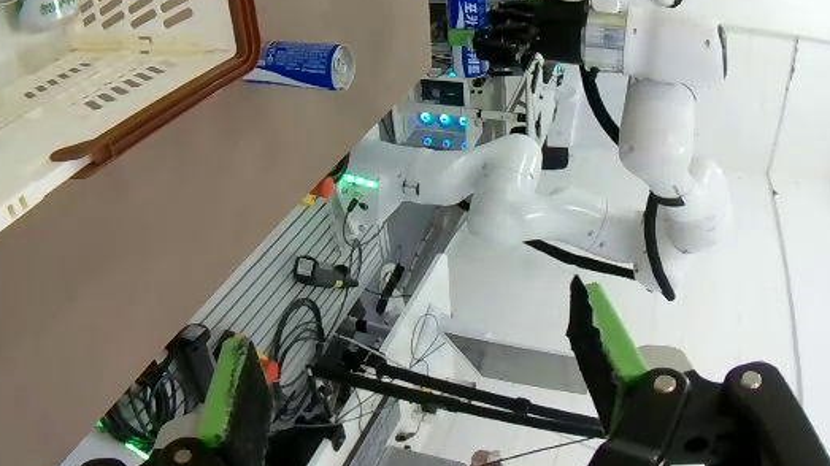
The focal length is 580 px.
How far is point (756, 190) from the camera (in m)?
4.134
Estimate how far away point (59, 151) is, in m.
0.263
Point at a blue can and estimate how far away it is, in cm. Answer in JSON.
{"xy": [299, 65], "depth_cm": 62.1}
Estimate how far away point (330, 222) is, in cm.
120.1
